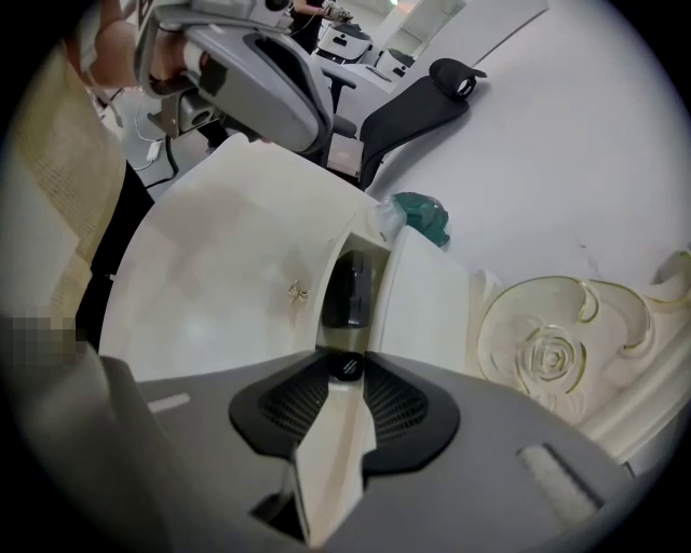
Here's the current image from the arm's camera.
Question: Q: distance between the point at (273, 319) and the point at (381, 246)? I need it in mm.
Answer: roughly 142 mm

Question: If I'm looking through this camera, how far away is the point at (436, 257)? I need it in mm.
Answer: roughly 177 mm

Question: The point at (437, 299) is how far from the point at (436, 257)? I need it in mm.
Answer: roughly 51 mm

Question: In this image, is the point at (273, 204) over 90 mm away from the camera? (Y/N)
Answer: Y

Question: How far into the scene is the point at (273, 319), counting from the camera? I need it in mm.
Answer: roughly 168 mm

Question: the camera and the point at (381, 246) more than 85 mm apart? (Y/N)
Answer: Y

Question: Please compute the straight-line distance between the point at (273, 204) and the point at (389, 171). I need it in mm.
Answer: roughly 804 mm

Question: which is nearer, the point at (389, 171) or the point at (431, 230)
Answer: the point at (431, 230)

